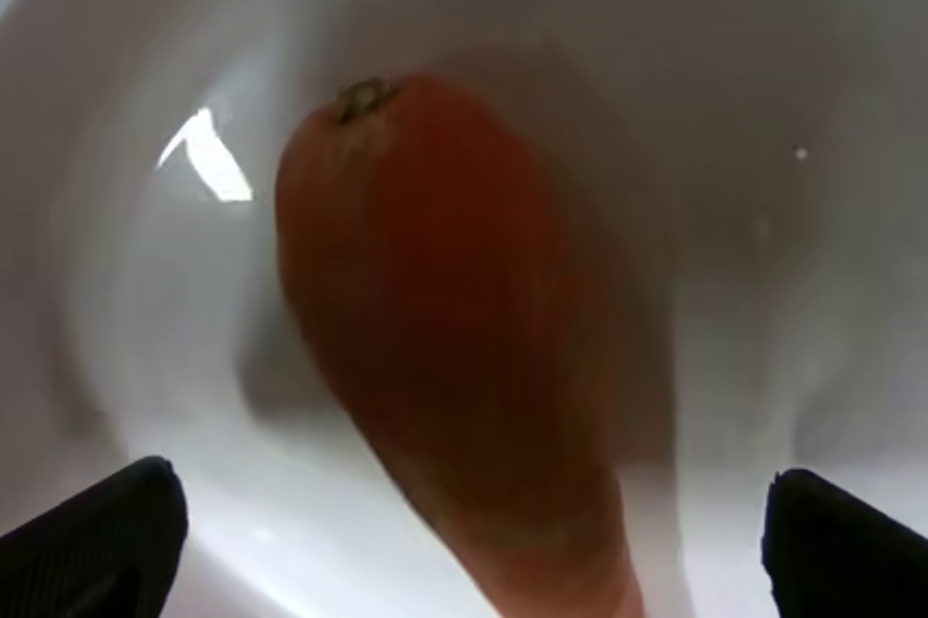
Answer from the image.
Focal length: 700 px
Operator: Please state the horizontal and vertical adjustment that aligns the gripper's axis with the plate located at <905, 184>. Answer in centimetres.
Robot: 5.6 cm to the right and 4.1 cm up
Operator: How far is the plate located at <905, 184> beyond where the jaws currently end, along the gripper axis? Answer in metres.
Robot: 0.013 m
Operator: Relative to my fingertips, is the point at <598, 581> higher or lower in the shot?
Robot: Lower
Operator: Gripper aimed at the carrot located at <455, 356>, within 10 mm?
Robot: No
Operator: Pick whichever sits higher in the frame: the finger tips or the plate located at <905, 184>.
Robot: The plate located at <905, 184>
